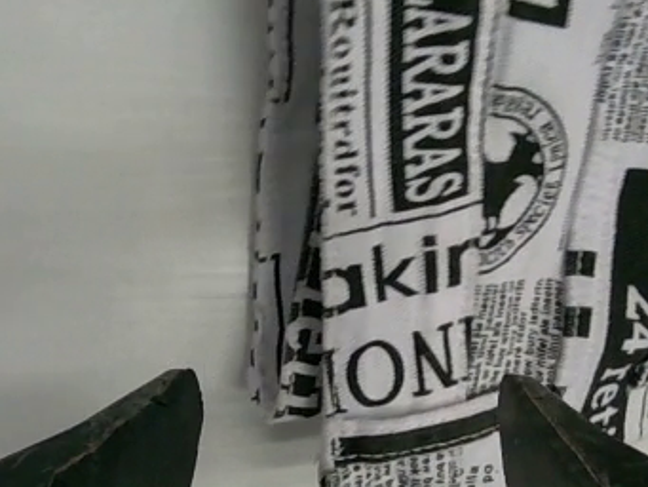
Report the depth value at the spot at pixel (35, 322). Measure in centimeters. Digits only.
18.2
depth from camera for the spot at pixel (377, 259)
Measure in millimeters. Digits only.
175
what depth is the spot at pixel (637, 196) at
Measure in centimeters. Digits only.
20.0
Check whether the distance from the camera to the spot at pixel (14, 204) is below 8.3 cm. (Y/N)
N
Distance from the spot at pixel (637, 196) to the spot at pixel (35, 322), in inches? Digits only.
6.3
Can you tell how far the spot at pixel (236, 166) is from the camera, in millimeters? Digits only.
185
